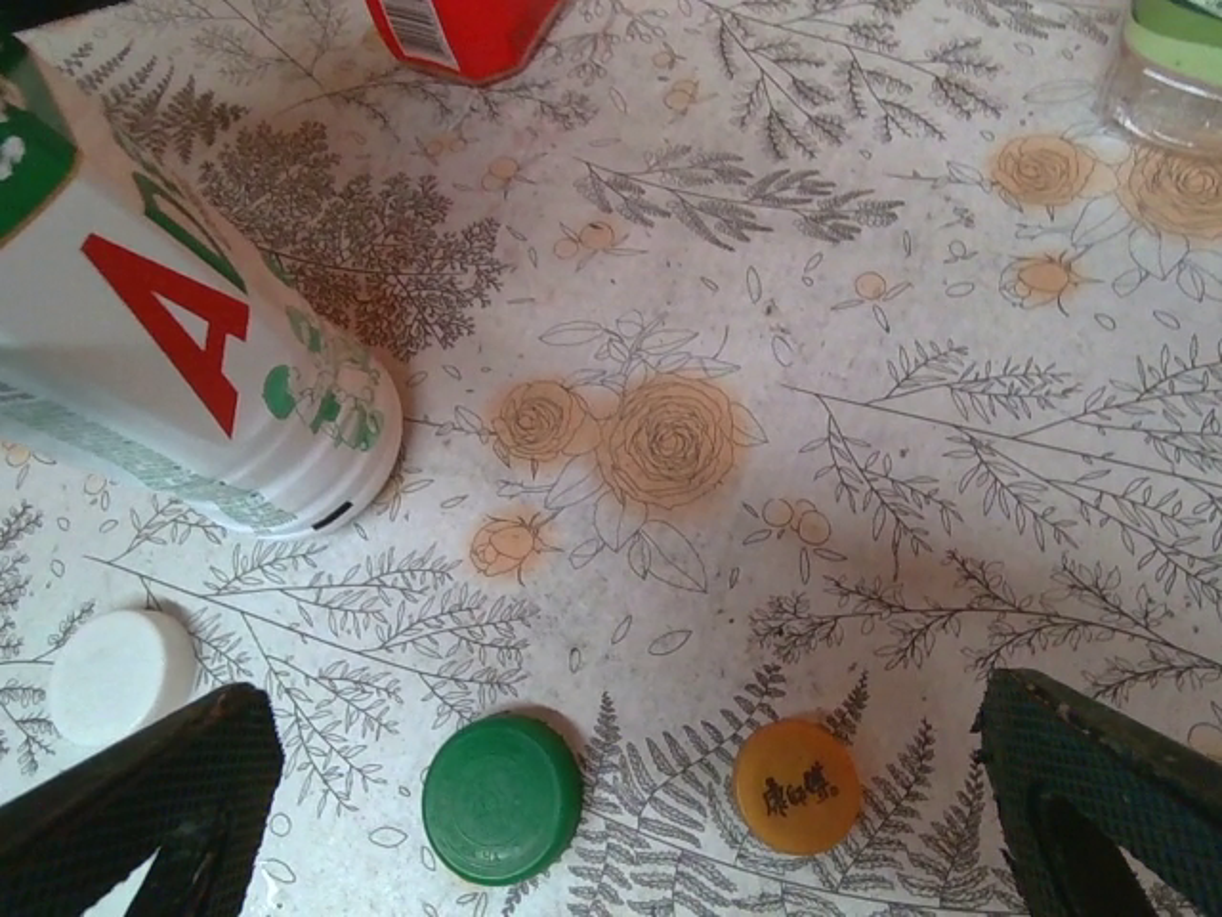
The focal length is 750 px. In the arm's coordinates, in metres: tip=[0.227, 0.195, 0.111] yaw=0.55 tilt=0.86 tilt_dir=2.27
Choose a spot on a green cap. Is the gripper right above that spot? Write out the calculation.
Green cap: at (503, 784)
Spot straight below the gripper: (696, 737)
Gap right in the picture ≈ -0.048 m
Gap up in the picture ≈ -0.011 m
Picture right, in the arm's axes = (cos(yaw), sin(yaw)) = (cos(0.55), sin(0.55)) = (0.853, 0.523)
Picture up, in the arm's axes = (-sin(yaw), cos(yaw)) = (-0.523, 0.853)
Move = gap right * picture right + gap up * picture up = -0.048 * (0.853, 0.523) + (-0.011) * (-0.523, 0.853) = (-0.035, -0.034) m
New position = tip + move = (0.227, 0.195) + (-0.035, -0.034) = (0.192, 0.161) m
Distance to move = sqrt((-0.035)^2 + (-0.034)^2) = 0.049 m
Lined up (within 0.02 m)? 0.049 >= 0.02, so no
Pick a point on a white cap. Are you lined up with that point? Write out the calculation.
White cap: at (125, 669)
Spot straight below the gripper: (696, 737)
Gap right in the picture ≈ -0.163 m
Gap up in the picture ≈ 0.020 m
Picture right, in the arm's axes = (cos(yaw), sin(yaw)) = (cos(0.55), sin(0.55)) = (0.853, 0.523)
Picture up, in the arm's axes = (-sin(yaw), cos(yaw)) = (-0.523, 0.853)
Move = gap right * picture right + gap up * picture up = -0.163 * (0.853, 0.523) + 0.020 * (-0.523, 0.853) = (-0.149, -0.068) m
New position = tip + move = (0.227, 0.195) + (-0.149, -0.068) = (0.078, 0.127) m
Distance to move = sqrt((-0.149)^2 + (-0.068)^2) = 0.164 m
Lined up (within 0.02 m)? 0.164 >= 0.02, so no
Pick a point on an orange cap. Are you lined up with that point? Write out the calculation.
Orange cap: at (795, 774)
Spot straight below the gripper: (696, 737)
Gap right in the picture ≈ 0.024 m
Gap up in the picture ≈ -0.009 m
Picture right, in the arm's axes = (cos(yaw), sin(yaw)) = (cos(0.55), sin(0.55)) = (0.853, 0.523)
Picture up, in the arm's axes = (-sin(yaw), cos(yaw)) = (-0.523, 0.853)
Move = gap right * picture right + gap up * picture up = 0.024 * (0.853, 0.523) + (-0.009) * (-0.523, 0.853) = (0.025, 0.005) m
New position = tip + move = (0.227, 0.195) + (0.025, 0.005) = (0.252, 0.200) m
Distance to move = sqrt(0.025^2 + 0.005^2) = 0.025 m
Lined up (within 0.02 m)? 0.025 >= 0.02, so no
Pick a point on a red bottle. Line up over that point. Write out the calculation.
Red bottle: at (464, 39)
Spot straight below the gripper: (696, 737)
Gap right in the picture ≈ -0.065 m
Gap up in the picture ≈ 0.225 m
Picture right, in the arm's axes = (cos(yaw), sin(yaw)) = (cos(0.55), sin(0.55)) = (0.853, 0.523)
Picture up, in the arm's axes = (-sin(yaw), cos(yaw)) = (-0.523, 0.853)
Move = gap right * picture right + gap up * picture up = -0.065 * (0.853, 0.523) + 0.225 * (-0.523, 0.853) = (-0.173, 0.158) m
New position = tip + move = (0.227, 0.195) + (-0.173, 0.158) = (0.054, 0.353) m
Distance to move = sqrt((-0.173)^2 + 0.158^2) = 0.234 m
Already lined up (within 0.02 m)? 0.234 >= 0.02, so no
